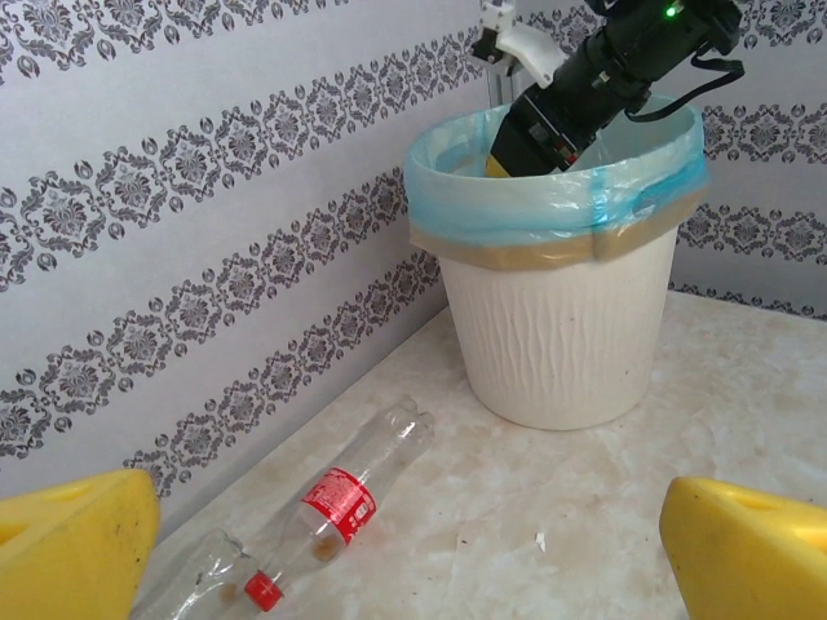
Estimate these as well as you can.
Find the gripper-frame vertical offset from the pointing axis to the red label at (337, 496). It's 28.6 centimetres down.
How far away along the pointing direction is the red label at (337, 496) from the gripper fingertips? Around 27.8 centimetres forward.
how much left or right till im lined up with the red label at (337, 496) Just about 6.5 centimetres to the left.
